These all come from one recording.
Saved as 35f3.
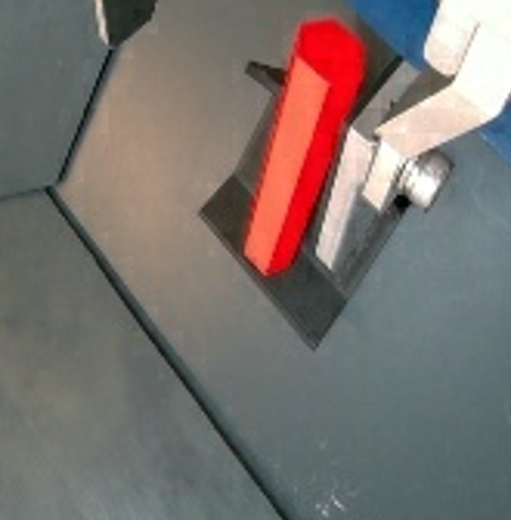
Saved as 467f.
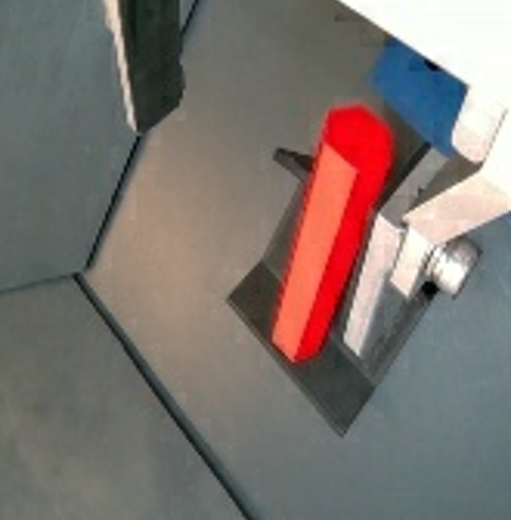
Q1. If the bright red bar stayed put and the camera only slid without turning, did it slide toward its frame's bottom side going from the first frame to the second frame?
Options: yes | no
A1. no

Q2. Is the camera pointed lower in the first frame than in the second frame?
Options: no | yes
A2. yes

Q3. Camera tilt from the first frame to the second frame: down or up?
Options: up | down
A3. up

